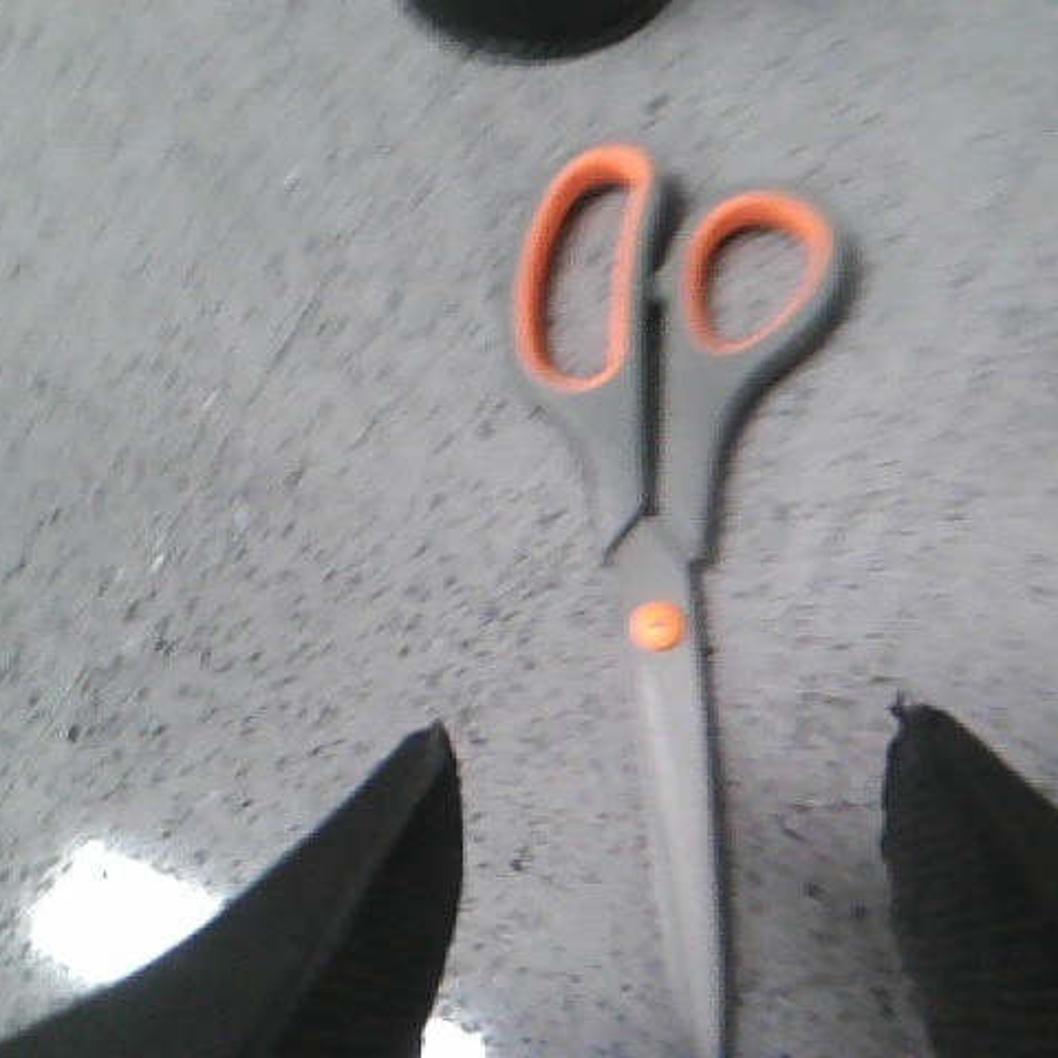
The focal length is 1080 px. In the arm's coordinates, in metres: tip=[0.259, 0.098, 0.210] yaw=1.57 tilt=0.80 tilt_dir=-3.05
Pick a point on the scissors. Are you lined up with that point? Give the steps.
Scissors: at (651, 419)
Spot straight below the gripper: (737, 890)
Error right in the picture ≈ -0.013 m
Error up in the picture ≈ 0.097 m
Picture right, in the arm's axes = (cos(yaw), sin(yaw)) = (cos(1.57), sin(1.57)) = (0.001, 1.000)
Picture up, in the arm's axes = (-sin(yaw), cos(yaw)) = (-1.000, 0.001)
Move = error right × picture right + error up × picture up = -0.013 × (0.001, 1.000) + 0.097 × (-1.000, 0.001) = (-0.097, -0.013) m
New position = tip + move = (0.259, 0.098) + (-0.097, -0.013) = (0.162, 0.085) m
Distance to move = √((-0.097)² + (-0.013)²) = 0.098 m
Lined up (within 0.02 m)? 0.098 ≥ 0.02, so no
